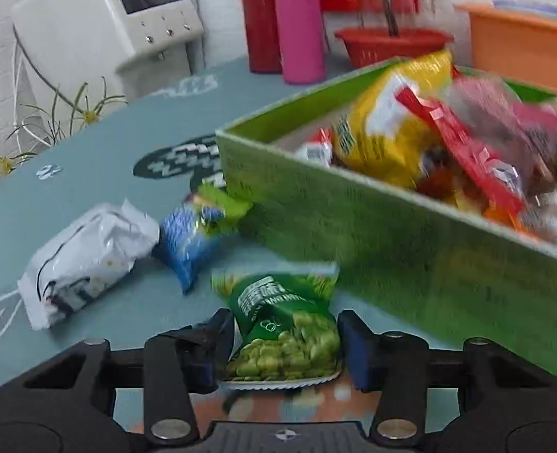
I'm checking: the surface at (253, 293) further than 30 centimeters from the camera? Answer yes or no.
No

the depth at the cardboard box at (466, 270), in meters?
0.127 meters

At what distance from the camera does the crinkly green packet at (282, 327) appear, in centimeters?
12.9 centimeters

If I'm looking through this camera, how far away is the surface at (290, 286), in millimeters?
141 millimeters

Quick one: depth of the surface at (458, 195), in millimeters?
164 millimeters

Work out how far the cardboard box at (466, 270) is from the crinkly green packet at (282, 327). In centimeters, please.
6.9 centimeters

